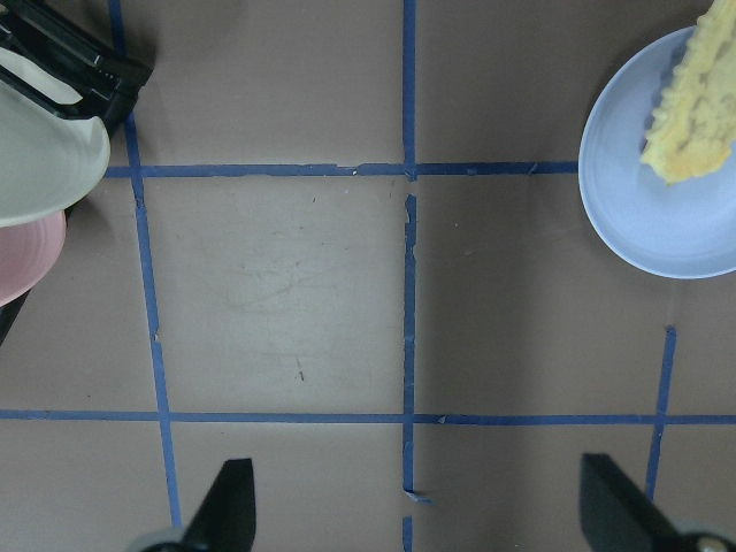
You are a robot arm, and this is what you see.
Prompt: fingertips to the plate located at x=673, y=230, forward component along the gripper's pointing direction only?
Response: Still 31.1 cm.

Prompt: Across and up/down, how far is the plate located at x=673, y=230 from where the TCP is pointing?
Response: 25.1 cm right and 6.6 cm up, then it's aligned.

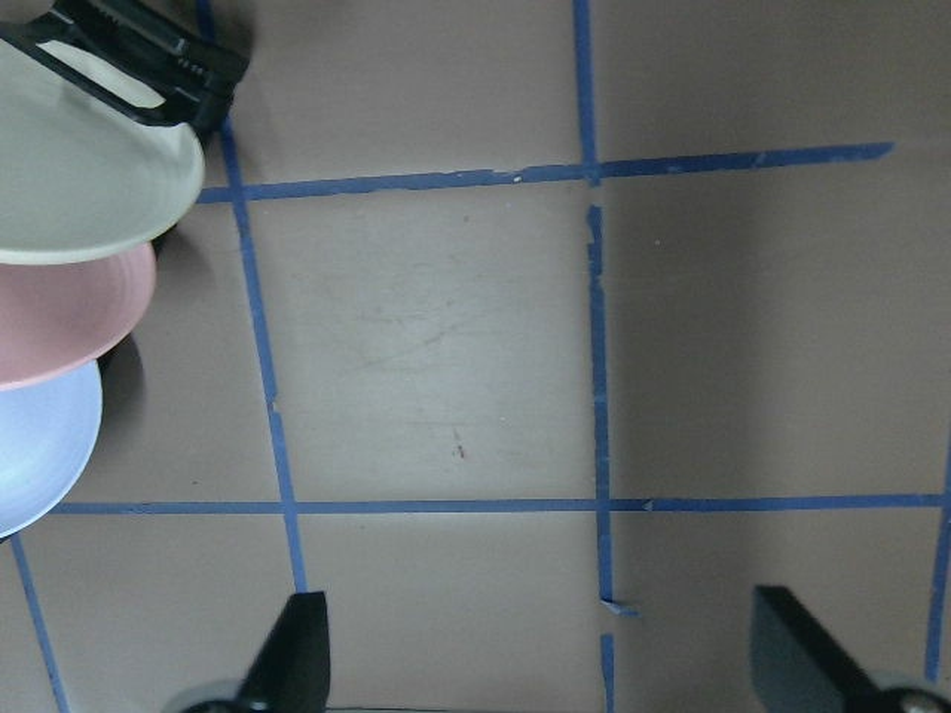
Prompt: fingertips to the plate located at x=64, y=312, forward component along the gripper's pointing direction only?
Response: Still 26.5 cm.

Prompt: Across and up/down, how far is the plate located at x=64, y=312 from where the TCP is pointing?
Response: 26.5 cm left and 5.8 cm up, then it's aligned.

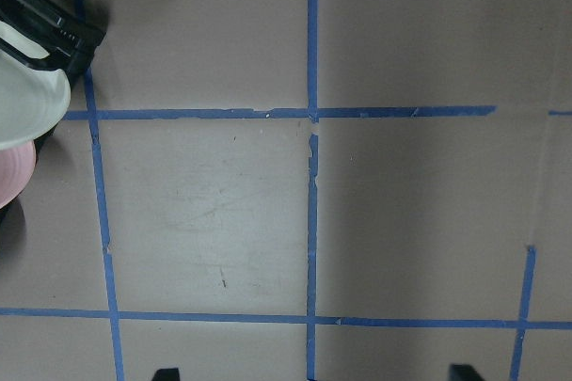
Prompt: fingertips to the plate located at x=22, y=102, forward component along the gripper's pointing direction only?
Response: Still 28.8 cm.

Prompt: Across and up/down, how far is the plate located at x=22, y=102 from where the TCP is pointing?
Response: 26.6 cm left and 14.6 cm up, then it's aligned.

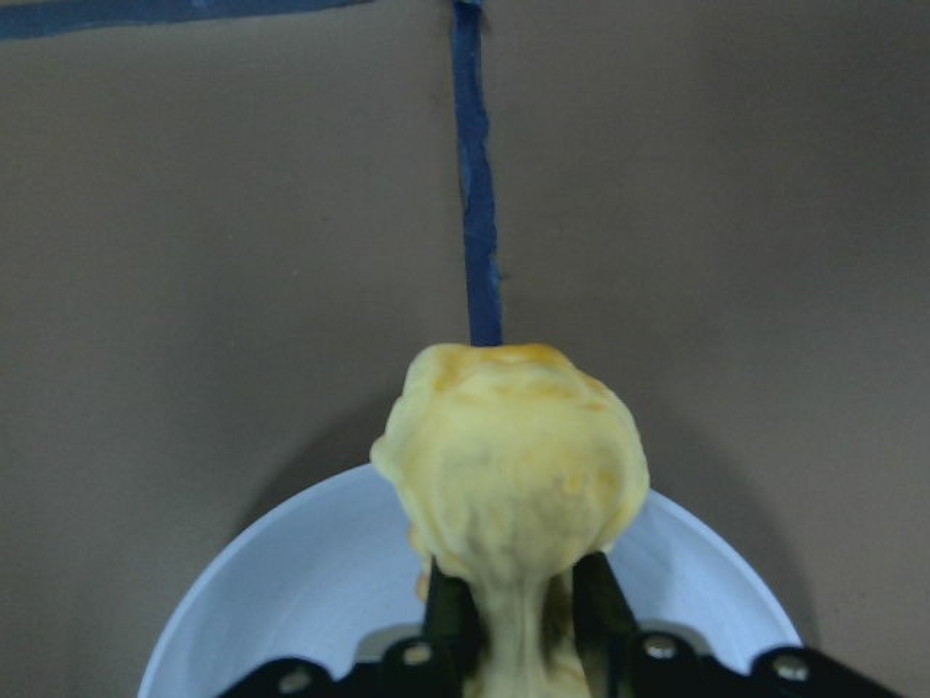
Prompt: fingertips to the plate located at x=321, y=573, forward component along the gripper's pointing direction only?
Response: Still 4.3 cm.

